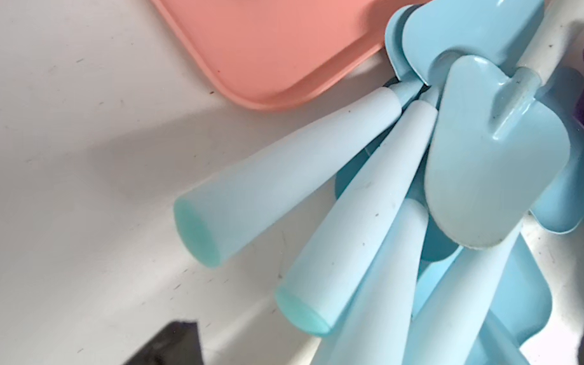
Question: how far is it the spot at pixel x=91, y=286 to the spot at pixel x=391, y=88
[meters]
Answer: The vector from the spot at pixel x=91, y=286 to the spot at pixel x=391, y=88 has a length of 0.149 m.

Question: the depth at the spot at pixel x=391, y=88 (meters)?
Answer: The camera is separated from the spot at pixel x=391, y=88 by 0.198 m.

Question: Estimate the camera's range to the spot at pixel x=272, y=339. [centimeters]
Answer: The distance between the lens and the spot at pixel x=272, y=339 is 21.5 cm.

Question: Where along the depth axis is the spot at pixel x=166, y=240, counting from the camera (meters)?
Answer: The z-distance from the camera to the spot at pixel x=166, y=240 is 0.213 m.

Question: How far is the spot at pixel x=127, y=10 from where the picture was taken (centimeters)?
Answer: Seen from the camera, the spot at pixel x=127, y=10 lies at a depth of 21.3 cm.

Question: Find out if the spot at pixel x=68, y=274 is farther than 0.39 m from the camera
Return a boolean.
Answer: false

